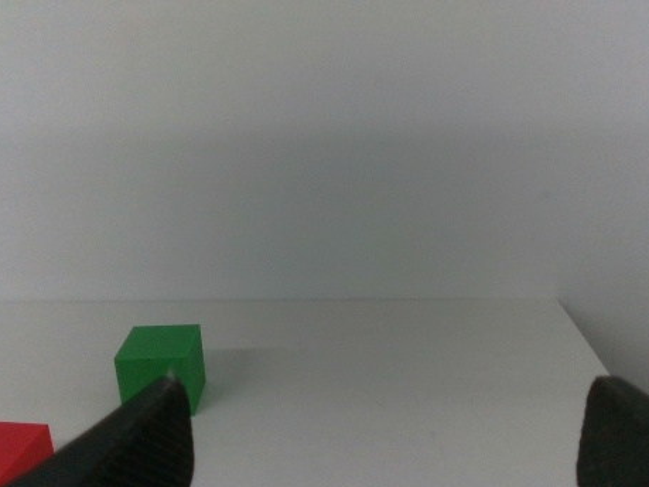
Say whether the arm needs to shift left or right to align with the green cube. Hmm, left.
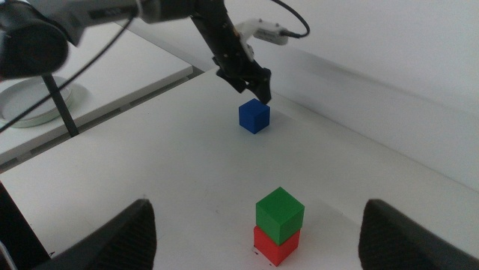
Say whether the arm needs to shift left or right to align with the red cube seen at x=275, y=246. Hmm, right.
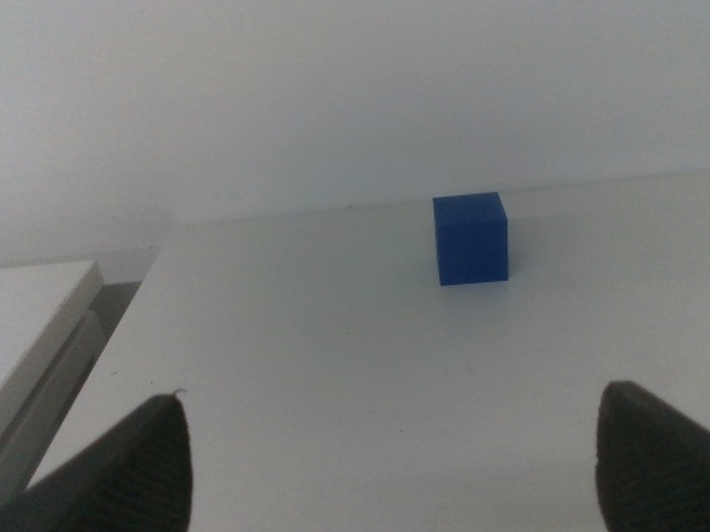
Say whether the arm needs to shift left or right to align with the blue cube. Hmm, right.
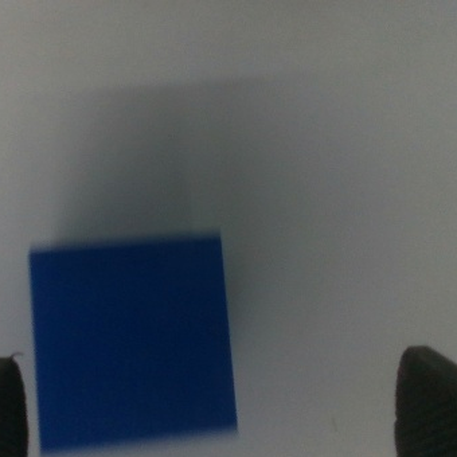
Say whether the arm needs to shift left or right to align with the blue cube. Hmm, left.
